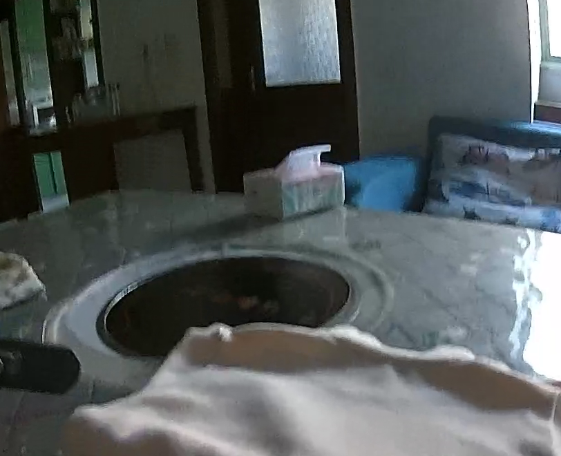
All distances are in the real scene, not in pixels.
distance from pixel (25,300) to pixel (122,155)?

Best guess: 280 cm.

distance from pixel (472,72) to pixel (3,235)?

Best guess: 188 cm.

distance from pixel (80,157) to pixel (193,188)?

Best guess: 95 cm.

